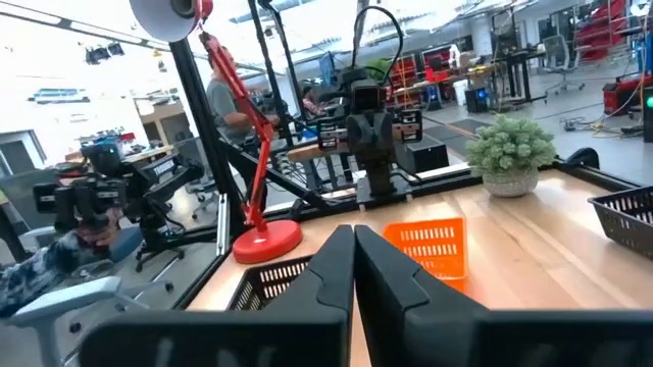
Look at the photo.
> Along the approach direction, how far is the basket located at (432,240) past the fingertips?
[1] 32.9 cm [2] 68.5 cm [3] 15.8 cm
[1] 32.9 cm
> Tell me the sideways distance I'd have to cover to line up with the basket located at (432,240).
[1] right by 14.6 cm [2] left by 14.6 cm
[1] right by 14.6 cm
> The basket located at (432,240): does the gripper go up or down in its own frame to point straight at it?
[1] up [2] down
[2] down
